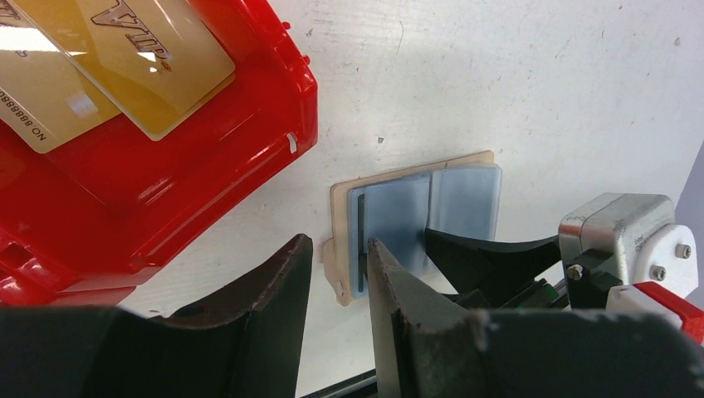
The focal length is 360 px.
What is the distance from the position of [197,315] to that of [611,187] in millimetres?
521

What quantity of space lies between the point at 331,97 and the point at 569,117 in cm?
26.4

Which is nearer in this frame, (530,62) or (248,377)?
(248,377)

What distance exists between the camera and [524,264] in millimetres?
214

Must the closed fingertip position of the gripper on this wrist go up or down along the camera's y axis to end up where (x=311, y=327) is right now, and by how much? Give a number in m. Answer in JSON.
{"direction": "down", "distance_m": 0.084}

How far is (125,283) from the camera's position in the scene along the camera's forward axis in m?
0.160

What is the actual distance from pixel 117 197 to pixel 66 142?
0.035 metres

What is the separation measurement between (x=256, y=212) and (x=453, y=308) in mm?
178

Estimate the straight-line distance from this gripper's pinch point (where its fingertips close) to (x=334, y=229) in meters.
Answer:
0.118

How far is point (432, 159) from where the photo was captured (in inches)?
11.42

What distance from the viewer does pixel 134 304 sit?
0.216 meters

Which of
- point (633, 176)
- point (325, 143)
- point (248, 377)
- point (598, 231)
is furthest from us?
point (633, 176)

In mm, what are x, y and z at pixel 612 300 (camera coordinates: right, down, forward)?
(97, 36, 131)

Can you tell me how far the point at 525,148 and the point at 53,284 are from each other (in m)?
0.355

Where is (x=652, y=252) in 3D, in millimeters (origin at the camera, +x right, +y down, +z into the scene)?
(114, 19, 134)

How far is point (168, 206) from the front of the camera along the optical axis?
6.92 inches

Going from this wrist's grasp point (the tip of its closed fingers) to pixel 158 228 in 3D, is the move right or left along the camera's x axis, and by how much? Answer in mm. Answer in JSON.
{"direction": "left", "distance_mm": 84}

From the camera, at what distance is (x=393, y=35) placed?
236 mm

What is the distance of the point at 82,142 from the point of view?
0.560ft

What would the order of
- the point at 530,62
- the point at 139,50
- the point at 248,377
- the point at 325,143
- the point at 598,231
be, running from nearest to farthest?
the point at 248,377, the point at 598,231, the point at 139,50, the point at 325,143, the point at 530,62

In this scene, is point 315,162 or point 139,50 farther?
point 315,162

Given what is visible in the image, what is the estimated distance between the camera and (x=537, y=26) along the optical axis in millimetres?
294

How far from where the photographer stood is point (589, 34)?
32.8 centimetres

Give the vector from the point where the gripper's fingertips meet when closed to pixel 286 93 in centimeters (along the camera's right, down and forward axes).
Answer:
(-2.2, -6.3, 0.2)

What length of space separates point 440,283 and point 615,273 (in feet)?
0.716

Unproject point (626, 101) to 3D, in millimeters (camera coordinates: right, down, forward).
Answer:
(309, -114, 397)

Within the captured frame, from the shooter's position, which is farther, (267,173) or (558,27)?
(558,27)
